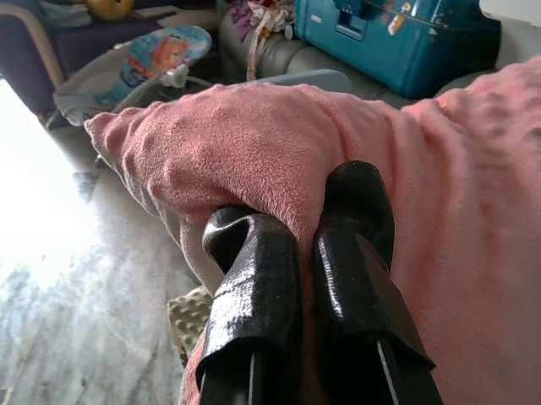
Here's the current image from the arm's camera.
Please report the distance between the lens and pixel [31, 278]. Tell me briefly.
In camera coordinates, pixel [31, 278] has a depth of 39.1 in.

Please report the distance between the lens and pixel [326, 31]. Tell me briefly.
In camera coordinates, pixel [326, 31] has a depth of 42.6 in.

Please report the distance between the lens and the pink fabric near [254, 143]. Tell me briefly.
In camera coordinates, the pink fabric near [254, 143] has a depth of 3.9 in.

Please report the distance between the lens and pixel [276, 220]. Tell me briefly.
In camera coordinates, pixel [276, 220] has a depth of 3.3 in.

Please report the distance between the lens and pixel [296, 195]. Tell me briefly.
In camera coordinates, pixel [296, 195] has a depth of 3.3 in.

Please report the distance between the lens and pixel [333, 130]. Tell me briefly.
In camera coordinates, pixel [333, 130] has a depth of 4.8 in.

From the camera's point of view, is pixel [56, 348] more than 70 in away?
Nope.

